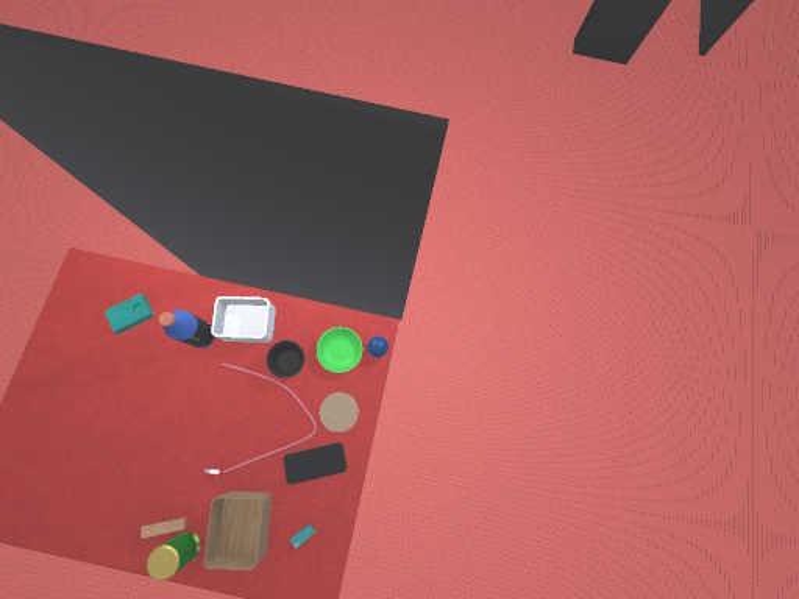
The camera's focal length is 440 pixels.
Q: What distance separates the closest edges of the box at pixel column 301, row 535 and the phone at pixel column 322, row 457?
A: About 0.093 m
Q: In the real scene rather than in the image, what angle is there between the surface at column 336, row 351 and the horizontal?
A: About 2°
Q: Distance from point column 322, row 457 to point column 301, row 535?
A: About 0.177 m
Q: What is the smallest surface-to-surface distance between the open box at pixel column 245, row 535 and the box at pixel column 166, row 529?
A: About 0.078 m
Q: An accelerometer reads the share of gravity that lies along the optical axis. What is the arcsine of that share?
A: About 75°
